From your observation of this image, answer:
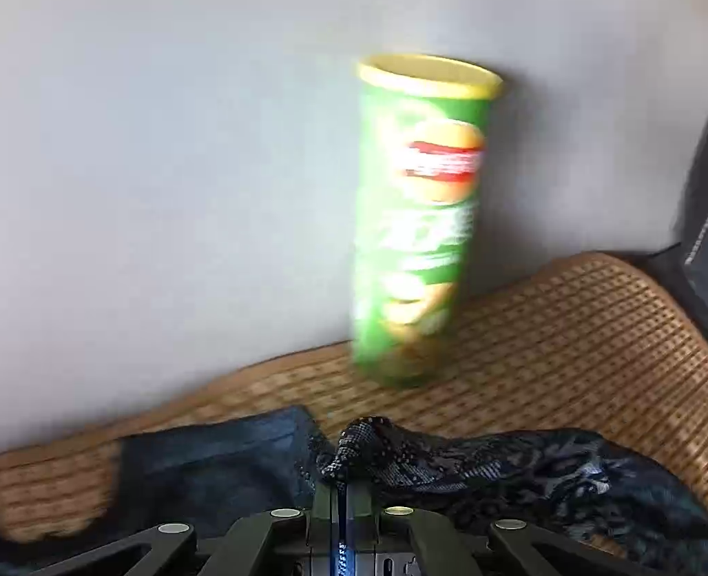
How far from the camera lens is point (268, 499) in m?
0.273

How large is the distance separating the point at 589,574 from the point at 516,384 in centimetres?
29.4

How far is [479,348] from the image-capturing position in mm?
373

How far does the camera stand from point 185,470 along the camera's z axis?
27.8cm

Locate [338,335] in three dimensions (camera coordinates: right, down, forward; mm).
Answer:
(-11, 34, 363)

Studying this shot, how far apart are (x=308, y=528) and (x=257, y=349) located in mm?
250

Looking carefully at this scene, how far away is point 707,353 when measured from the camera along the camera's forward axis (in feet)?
1.341

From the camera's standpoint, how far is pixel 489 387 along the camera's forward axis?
1.145ft

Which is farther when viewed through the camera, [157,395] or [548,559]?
[157,395]

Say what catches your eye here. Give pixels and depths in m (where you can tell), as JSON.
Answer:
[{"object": "sofa backrest", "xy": [76, 176]}, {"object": "patterned garment", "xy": [522, 466]}, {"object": "green crisp can", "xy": [419, 224], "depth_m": 0.278}]

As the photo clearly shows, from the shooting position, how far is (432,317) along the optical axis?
312 mm

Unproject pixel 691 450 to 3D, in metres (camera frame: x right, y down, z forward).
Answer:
(0.275, 0.118, 0.331)

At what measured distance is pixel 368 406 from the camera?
12.94 inches

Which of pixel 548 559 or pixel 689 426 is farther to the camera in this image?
pixel 689 426

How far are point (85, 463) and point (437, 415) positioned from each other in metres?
0.230

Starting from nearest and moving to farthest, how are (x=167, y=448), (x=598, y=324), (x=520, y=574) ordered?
(x=520, y=574) → (x=167, y=448) → (x=598, y=324)

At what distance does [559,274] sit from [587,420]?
14.8cm

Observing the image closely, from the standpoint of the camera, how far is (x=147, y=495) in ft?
0.868
